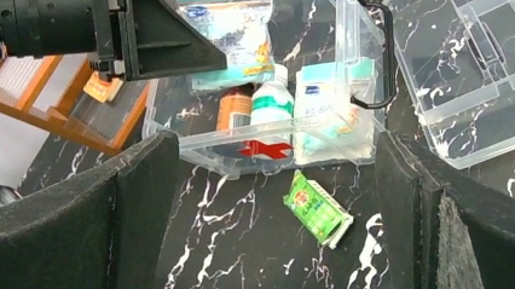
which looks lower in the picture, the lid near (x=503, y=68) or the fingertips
the fingertips
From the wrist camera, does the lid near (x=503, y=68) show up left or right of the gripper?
right
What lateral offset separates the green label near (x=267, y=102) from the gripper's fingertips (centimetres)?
left: 2.4
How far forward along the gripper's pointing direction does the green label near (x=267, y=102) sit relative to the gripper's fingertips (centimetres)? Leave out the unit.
22.5
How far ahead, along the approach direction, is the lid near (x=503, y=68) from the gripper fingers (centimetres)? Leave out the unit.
20.5
